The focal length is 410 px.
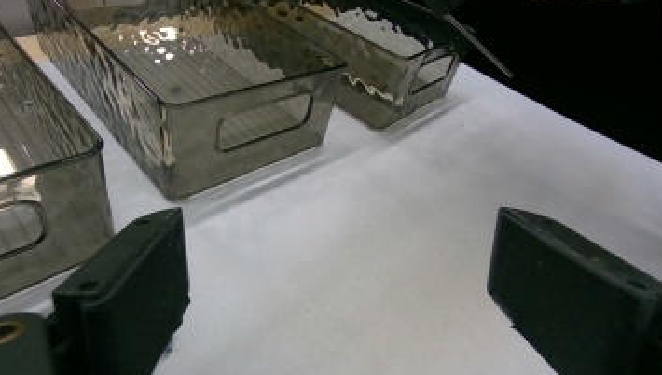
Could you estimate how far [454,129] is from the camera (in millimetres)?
441

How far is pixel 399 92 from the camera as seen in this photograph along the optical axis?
380 millimetres

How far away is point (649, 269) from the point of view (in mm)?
340

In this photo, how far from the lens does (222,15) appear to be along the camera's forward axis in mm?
409

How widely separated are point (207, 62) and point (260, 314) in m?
0.297

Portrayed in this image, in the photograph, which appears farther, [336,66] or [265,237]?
[336,66]

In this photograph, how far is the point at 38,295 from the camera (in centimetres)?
19.9

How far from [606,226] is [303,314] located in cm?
30.0

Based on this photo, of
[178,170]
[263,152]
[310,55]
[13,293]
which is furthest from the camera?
[310,55]

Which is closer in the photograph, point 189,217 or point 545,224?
point 545,224

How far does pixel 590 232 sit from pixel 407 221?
0.172 meters

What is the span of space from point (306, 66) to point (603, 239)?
0.294 metres

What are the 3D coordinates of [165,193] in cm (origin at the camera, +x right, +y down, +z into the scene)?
(-11.2, 0.4, 26.7)

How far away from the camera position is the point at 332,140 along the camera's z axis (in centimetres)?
37.0

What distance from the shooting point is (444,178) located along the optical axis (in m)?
0.368

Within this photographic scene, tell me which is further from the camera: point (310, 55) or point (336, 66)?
point (310, 55)

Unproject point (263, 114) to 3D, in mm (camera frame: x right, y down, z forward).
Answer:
(-56, -60, 333)

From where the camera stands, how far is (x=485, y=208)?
349 mm

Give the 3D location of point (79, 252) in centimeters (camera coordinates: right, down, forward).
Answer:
(-13.8, 3.6, 21.2)

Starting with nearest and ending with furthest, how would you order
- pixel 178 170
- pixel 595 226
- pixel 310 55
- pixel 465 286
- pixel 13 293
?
pixel 13 293 → pixel 178 170 → pixel 465 286 → pixel 310 55 → pixel 595 226

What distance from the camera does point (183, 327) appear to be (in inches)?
8.20

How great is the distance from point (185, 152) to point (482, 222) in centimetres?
23.5
